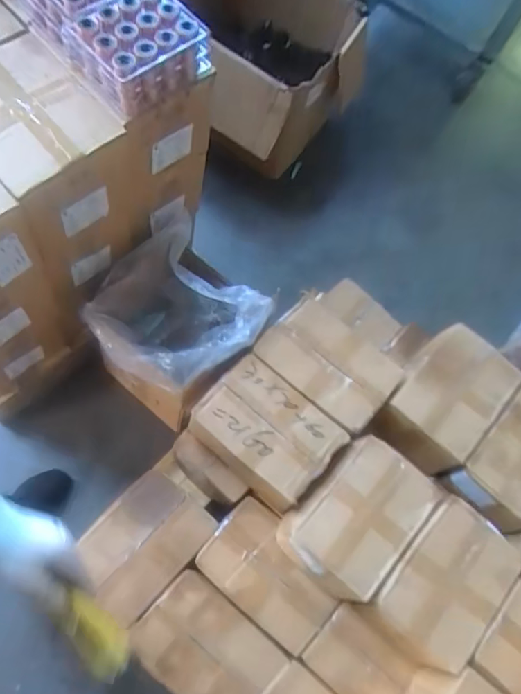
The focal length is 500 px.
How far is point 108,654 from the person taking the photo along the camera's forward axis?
44.7 cm

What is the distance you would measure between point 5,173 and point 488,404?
1.038 metres

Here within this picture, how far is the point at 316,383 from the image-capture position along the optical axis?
3.501 ft

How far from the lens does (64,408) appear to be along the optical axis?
1267 millimetres

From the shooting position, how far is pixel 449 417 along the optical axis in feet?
3.642

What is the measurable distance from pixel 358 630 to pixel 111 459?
71.5 cm

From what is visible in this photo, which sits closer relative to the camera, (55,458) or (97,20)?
(97,20)

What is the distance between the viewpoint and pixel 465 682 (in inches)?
34.11

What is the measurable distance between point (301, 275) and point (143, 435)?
75.6cm

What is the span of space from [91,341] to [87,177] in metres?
0.476

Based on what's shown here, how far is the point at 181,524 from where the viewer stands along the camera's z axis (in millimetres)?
1007

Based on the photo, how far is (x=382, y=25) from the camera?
83.55 inches

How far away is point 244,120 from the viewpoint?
5.049ft

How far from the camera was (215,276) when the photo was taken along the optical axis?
113.4cm

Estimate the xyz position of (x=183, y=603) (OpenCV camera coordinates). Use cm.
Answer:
(-15.3, 51.1, 93.4)

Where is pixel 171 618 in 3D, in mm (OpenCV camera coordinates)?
(-174, 534, 914)

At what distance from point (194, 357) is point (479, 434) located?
625 millimetres

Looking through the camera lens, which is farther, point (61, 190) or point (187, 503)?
point (187, 503)

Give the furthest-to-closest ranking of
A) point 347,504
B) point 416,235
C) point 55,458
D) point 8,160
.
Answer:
point 416,235, point 55,458, point 347,504, point 8,160

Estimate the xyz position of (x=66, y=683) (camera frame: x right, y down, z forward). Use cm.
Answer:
(-44.2, 76.9, 101.9)

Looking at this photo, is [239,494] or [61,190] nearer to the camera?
[61,190]

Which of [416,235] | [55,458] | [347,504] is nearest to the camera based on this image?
[347,504]

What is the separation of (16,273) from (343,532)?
2.517ft
